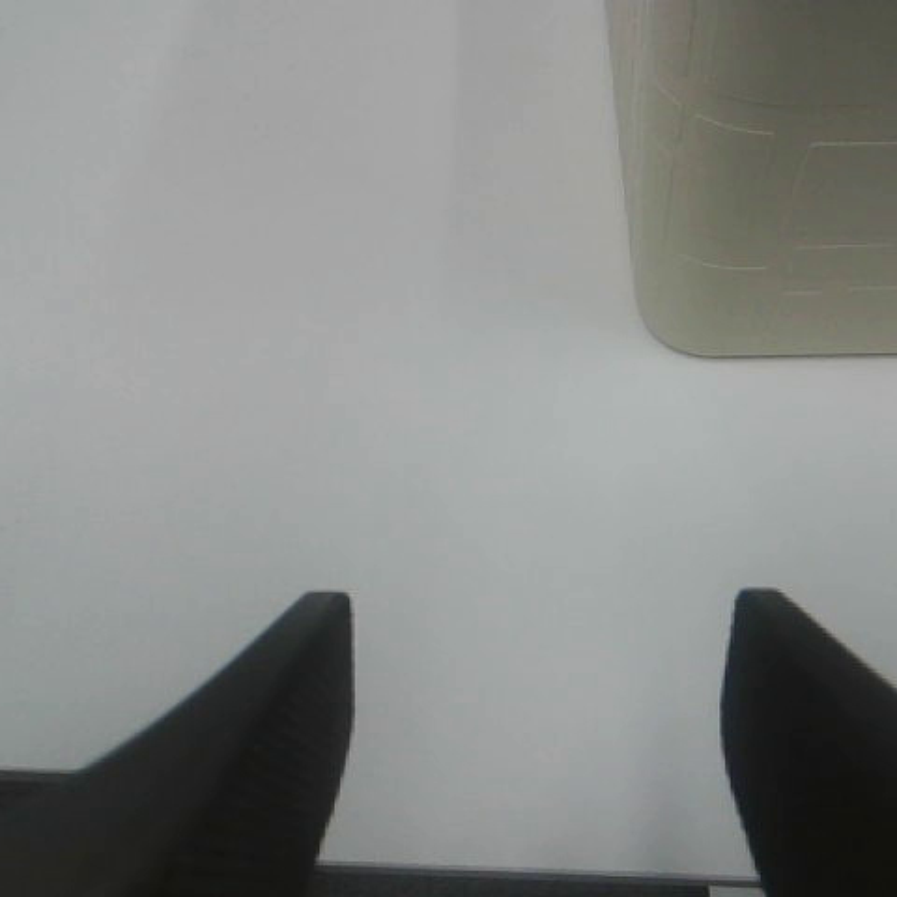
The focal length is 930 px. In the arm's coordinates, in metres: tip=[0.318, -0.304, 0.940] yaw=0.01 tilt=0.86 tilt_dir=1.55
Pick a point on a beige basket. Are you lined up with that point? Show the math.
Beige basket: pixel (875, 187)
Going straight down, the gripper lands at: (503, 817)
Gap right in the image: about 0.120 m
Gap up in the image: about 0.185 m
Image right, in the arm's axes = (cos(yaw), sin(yaw)) = (cos(0.01), sin(0.01)) = (1.000, 0.010)
Image up, in the arm's axes = (-sin(yaw), cos(yaw)) = (-0.010, 1.000)
Move = gap right * image right + gap up * image up = 0.120 * (1.000, 0.010) + 0.185 * (-0.010, 1.000) = (0.118, 0.186) m
Target = tip + move = (0.318, -0.304) + (0.118, 0.186) = (0.436, -0.118) m
Length of the move = sqrt(0.118^2 + 0.186^2) = 0.220 m
Lined up (within 0.02 m)? 0.220 >= 0.02, so no
